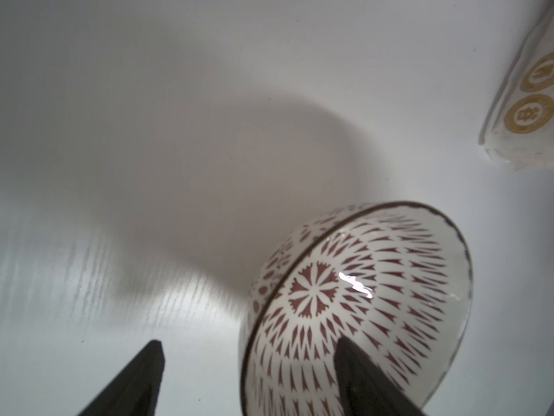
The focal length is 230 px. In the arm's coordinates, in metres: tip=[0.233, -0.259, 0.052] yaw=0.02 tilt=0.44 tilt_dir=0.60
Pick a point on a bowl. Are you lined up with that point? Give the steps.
Bowl: at (366, 276)
Going straight down, the gripper lands at: (227, 292)
Offset right in the image ≈ 0.072 m
Offset up in the image ≈ 0.009 m
Image right, in the arm's axes = (cos(yaw), sin(yaw)) = (cos(0.02), sin(0.02)) = (1.000, 0.020)
Image up, in the arm's axes = (-sin(yaw), cos(yaw)) = (-0.020, 1.000)
Move = offset right · image right + offset up · image up = 0.072 · (1.000, 0.020) + 0.009 · (-0.020, 1.000) = (0.072, 0.010) m
New position = tip + move = (0.233, -0.259) + (0.072, 0.010) = (0.305, -0.249) m
Distance to move = √(0.072² + 0.010²) = 0.073 m
Lined up (within 0.02 m)? 0.073 ≥ 0.02, so no
